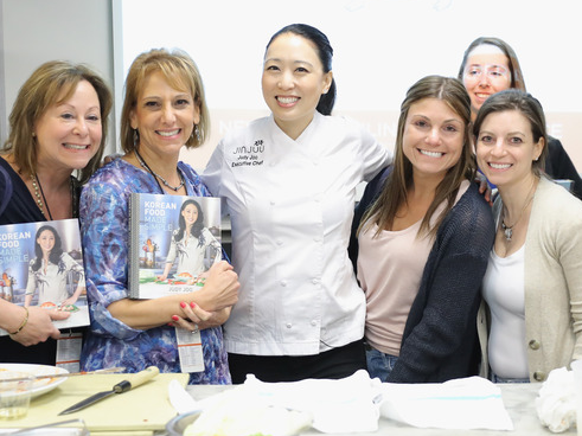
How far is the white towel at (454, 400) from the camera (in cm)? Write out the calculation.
Opposite edges: (380, 403), (504, 403)
Real span ≈ 22.5 cm
Apparent span = 504 - 380 = 124 px
Focal length ≈ 810 px
Distance = focal length × real span / apparent span = 810 × 22.5 / 124 = 147.0 cm
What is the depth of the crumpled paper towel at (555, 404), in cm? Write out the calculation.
Opposite edges: (555, 368), (558, 433)
Real span ≈ 10.9 cm
Apparent span = √((558 - 555)² + (433 - 368)²) = 65 px
Distance = focal length × real span / apparent span = 810 × 10.9 / 65 = 135.8 cm
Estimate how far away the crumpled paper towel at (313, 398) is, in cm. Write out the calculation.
Opposite edges: (238, 388), (380, 382)
Real span ≈ 25.9 cm
Apparent span = √((380 - 238)² + (388 - 382)²) = 142 px
Distance = focal length × real span / apparent span = 810 × 25.9 / 142 = 147.7 cm
